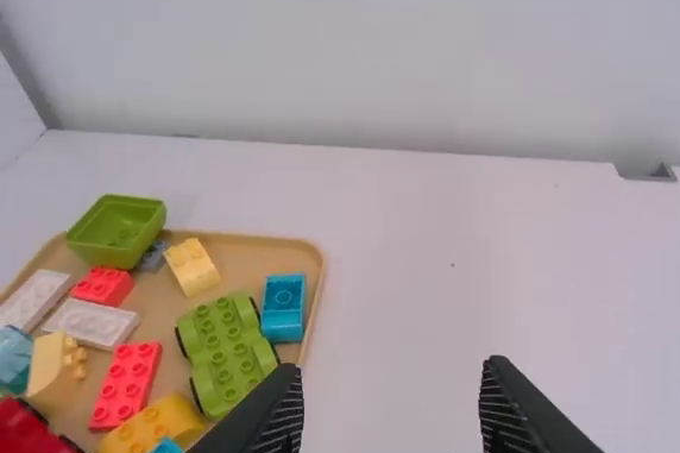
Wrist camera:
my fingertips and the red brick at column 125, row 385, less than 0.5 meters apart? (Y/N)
Y
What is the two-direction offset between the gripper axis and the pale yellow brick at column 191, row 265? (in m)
Left 0.173 meters and down 0.143 meters
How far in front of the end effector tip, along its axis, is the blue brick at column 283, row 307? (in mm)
230 millimeters
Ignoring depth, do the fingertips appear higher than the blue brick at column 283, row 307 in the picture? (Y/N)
N
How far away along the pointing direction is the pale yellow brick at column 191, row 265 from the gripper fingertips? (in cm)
27.2 centimeters
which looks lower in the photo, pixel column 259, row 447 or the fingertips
Pixel column 259, row 447
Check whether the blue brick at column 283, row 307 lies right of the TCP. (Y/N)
N
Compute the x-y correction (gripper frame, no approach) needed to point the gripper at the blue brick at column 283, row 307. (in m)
Left 0.086 meters and down 0.155 meters
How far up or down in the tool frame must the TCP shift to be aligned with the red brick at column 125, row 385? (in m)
Down 0.182 meters
